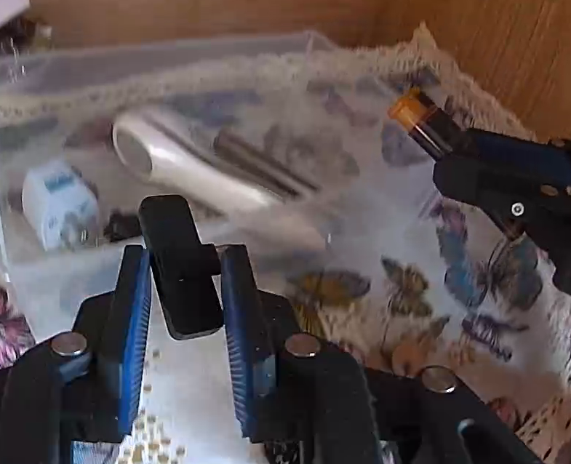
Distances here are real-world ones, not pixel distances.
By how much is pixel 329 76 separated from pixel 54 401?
41.5cm

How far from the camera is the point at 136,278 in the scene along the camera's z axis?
0.327 ft

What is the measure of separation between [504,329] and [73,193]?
27.6cm

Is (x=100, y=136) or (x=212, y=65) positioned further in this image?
(x=212, y=65)

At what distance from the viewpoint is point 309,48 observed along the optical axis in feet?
1.099

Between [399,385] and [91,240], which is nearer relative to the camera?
[399,385]

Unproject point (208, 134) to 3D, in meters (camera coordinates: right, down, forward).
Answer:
(-0.057, -0.073, 0.325)

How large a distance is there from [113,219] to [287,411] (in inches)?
7.72

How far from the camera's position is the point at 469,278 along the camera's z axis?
297 millimetres

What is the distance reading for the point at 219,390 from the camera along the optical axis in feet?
0.658

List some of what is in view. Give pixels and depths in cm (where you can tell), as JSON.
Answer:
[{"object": "clear plastic bin", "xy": [14, 100]}, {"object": "white plug adapter", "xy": [61, 201], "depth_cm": 20.0}]

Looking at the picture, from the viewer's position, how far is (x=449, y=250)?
1.015 ft

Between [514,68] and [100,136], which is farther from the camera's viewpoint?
[514,68]

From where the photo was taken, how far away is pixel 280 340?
88mm

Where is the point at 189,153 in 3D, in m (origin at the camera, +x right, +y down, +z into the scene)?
(-0.055, -0.045, 0.249)

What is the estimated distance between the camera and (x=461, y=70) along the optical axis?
1.472 feet

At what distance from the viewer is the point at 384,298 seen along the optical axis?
265 mm

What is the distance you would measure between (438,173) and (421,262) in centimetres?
13.5
